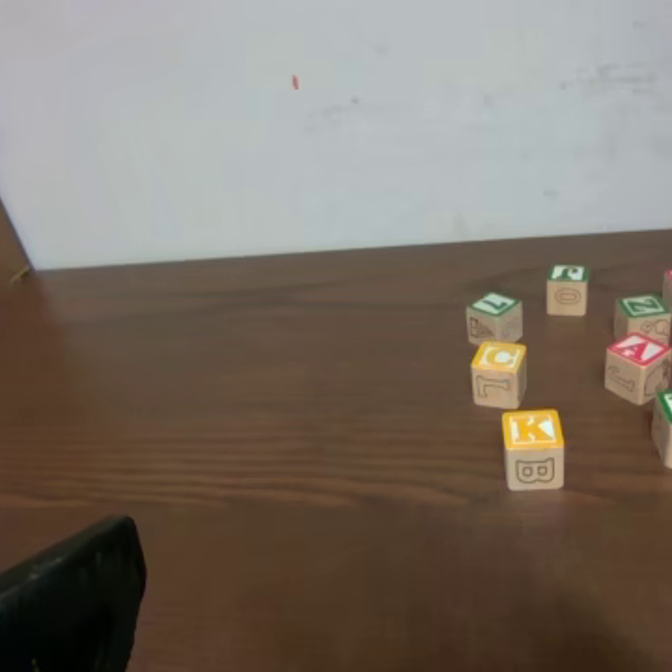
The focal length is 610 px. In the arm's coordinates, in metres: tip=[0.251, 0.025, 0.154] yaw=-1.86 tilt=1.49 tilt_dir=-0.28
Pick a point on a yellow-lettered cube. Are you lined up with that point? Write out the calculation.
Yellow-lettered cube: pixel (532, 437)
Going straight down, the gripper lands: below the picture
Offset right in the picture ≈ 0.043 m
Offset up in the picture ≈ 0.180 m
Picture right, in the arm's axes = (cos(yaw), sin(yaw)) = (cos(-1.86), sin(-1.86)) = (-0.285, -0.958)
Picture up, in the arm's axes = (-sin(yaw), cos(yaw)) = (0.958, -0.285)
Move = offset right * picture right + offset up * picture up = 0.043 * (-0.285, -0.958) + 0.180 * (0.958, -0.285) = (0.160, -0.092) m
Target = tip + move = (0.251, 0.025) + (0.160, -0.092) = (0.411, -0.067) m
Distance to move = sqrt(0.160^2 + (-0.092)^2) = 0.185 m
Lined up (within 0.02 m)? 0.185 >= 0.02, so no
